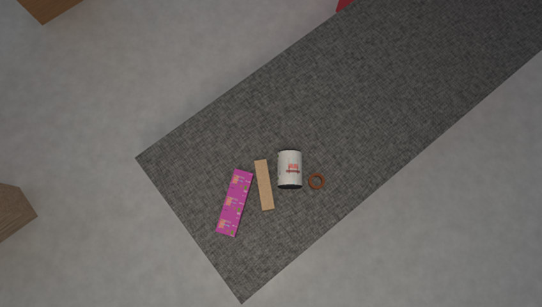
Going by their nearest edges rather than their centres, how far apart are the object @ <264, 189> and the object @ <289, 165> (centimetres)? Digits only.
2

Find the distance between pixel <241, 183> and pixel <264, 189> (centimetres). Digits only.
7

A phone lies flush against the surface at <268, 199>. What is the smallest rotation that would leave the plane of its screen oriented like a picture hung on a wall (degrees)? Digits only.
90

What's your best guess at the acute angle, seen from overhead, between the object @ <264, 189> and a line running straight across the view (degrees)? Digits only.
80

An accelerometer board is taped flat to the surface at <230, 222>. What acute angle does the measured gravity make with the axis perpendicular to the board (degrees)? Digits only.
0

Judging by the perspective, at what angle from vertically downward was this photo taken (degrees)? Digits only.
14

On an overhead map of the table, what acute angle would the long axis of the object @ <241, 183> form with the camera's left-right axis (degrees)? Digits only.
74

